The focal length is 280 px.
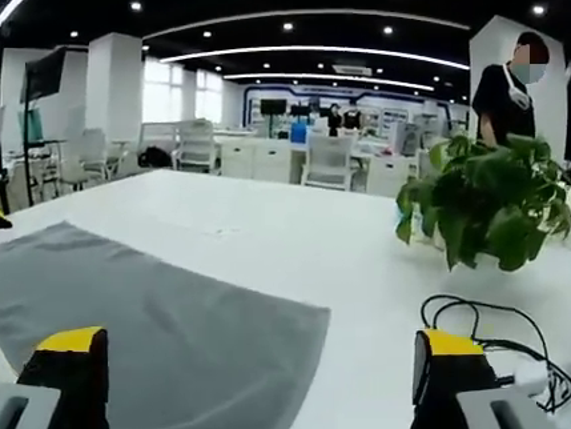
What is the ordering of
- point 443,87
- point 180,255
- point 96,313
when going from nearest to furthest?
1. point 96,313
2. point 180,255
3. point 443,87

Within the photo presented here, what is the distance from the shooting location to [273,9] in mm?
3393

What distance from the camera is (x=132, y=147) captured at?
11.266ft

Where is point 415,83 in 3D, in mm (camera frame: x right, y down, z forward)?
(3073, -2955, 5476)

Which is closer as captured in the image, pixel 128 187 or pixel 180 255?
pixel 180 255

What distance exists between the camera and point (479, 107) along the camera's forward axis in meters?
1.113

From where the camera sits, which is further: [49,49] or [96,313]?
[49,49]

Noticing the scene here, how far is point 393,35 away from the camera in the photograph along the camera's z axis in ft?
12.196

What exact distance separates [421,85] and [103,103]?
6.440 m

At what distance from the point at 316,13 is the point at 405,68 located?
283.1 centimetres

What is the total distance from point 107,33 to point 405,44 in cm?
504.4

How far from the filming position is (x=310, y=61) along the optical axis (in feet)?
18.209

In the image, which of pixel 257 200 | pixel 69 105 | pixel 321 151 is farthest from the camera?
pixel 69 105

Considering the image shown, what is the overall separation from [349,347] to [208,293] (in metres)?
0.239

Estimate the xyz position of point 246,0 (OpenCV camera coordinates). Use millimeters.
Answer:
(-452, -3026, 3120)

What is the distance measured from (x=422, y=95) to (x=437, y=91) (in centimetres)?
40.0

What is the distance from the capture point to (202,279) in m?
0.478

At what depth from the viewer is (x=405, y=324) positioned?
39.3 cm

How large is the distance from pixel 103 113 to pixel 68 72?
1.293 meters

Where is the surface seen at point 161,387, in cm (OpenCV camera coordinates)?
(-13.4, 19.7, 25.2)

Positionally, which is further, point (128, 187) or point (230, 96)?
point (230, 96)

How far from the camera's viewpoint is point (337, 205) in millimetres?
980

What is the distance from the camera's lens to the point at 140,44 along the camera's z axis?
379.6 centimetres
